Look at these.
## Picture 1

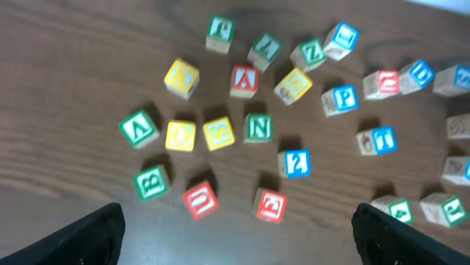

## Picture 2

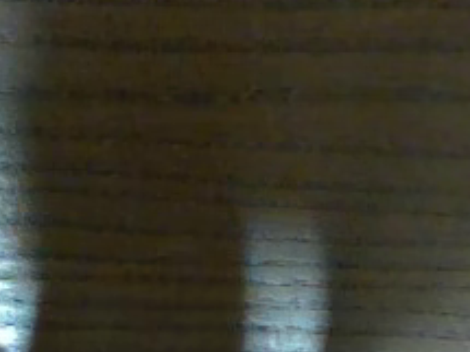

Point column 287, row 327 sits 10 cm from the camera.
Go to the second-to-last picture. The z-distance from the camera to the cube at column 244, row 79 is 28 cm.
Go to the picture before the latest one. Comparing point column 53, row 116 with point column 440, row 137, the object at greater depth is point column 440, row 137.
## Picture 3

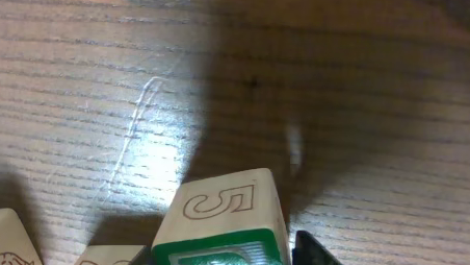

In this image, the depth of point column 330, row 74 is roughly 9 cm.
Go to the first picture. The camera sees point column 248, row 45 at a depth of 32 cm.
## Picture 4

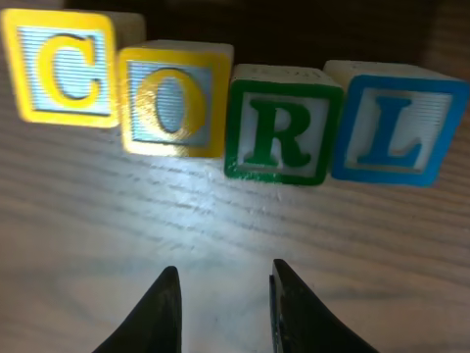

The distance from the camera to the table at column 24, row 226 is 14 cm.
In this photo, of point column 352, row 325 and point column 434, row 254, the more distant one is point column 352, row 325.
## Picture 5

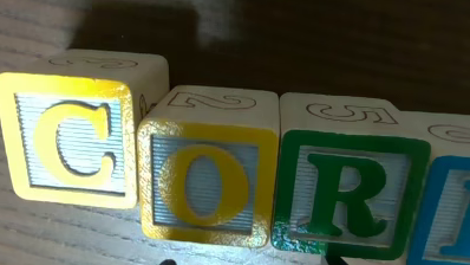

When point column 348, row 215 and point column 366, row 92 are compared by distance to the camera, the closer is point column 348, row 215.
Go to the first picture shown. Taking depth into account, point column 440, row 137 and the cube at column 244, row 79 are 30 cm apart.
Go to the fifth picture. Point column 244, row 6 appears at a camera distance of 10 cm.
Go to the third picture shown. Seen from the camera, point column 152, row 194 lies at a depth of 11 cm.
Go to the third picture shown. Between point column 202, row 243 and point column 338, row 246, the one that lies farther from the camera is point column 338, row 246.
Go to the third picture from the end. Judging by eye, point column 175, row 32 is 9 cm from the camera.
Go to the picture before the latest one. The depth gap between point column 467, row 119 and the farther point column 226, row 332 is 5 cm.
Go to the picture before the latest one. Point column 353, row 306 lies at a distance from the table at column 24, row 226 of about 16 cm.
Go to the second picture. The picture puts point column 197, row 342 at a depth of 10 cm.
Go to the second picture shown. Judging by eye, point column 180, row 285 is 9 cm from the camera.
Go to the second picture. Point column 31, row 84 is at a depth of 9 cm.
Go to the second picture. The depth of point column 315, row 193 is 9 cm.
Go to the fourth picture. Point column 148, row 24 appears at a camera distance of 10 cm.
